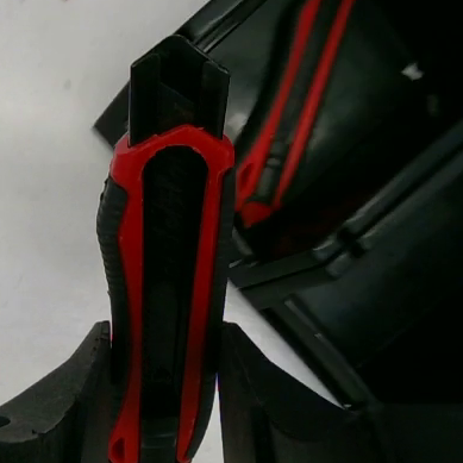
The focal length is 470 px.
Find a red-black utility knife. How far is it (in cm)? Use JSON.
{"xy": [167, 205], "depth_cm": 11.9}
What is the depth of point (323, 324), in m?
0.302
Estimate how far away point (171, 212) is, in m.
0.120
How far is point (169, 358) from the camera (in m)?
0.142
